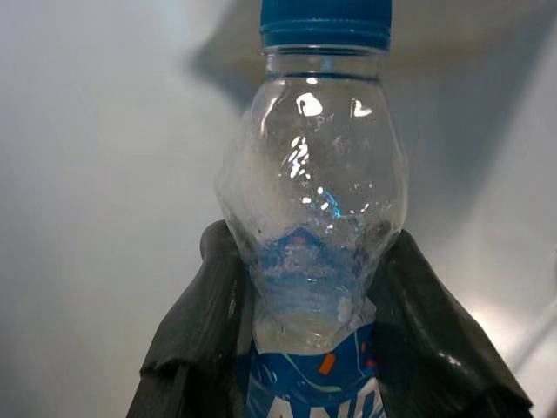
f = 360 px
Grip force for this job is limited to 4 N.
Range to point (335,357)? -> Roughly 7.4 centimetres.
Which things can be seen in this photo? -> A capped plastic bottle, two dark gripper fingers, a pale grey surface
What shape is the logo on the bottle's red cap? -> The cap is blue, not red, and no logo is visible on it
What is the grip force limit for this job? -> 4 N
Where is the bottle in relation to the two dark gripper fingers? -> Between them
